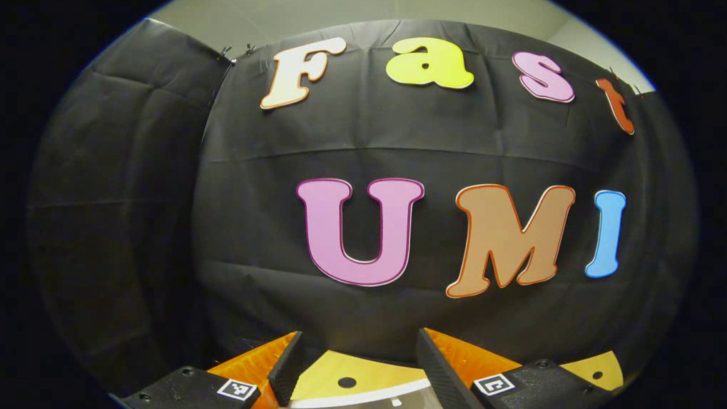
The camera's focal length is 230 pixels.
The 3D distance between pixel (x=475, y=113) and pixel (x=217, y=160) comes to 73.8 cm.
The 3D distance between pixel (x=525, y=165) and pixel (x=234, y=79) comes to 95.0 cm.
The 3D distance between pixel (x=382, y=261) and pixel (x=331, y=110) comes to 43.4 cm.
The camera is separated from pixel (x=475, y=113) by 44.5 cm.
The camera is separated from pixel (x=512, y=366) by 6.7 cm.
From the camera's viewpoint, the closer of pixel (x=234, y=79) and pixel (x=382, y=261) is pixel (x=382, y=261).
